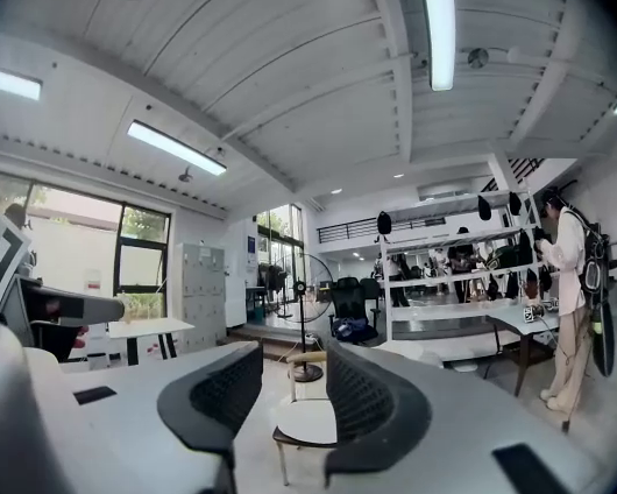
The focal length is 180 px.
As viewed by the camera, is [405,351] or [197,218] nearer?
[405,351]

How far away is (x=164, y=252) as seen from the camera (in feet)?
9.601

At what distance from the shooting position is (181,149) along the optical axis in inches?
60.69

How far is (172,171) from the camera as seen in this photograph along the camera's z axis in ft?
7.590

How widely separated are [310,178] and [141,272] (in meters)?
3.695

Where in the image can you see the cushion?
(305, 421)

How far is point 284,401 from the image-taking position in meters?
1.370

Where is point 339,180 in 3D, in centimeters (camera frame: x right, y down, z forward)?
(55.0, -117.5, 299.6)

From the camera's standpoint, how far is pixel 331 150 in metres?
2.484

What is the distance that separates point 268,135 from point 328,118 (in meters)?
0.796

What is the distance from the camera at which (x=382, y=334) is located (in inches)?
93.99

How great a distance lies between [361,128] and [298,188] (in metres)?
1.586

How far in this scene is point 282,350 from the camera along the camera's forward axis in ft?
8.156

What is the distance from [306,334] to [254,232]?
11.022 ft

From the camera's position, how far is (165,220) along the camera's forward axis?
3002 mm

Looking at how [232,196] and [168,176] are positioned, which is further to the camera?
[232,196]

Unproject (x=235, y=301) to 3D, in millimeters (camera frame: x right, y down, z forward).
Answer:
(-1559, 1171, 3507)

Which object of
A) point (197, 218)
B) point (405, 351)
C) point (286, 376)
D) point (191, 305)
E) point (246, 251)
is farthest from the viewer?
point (246, 251)
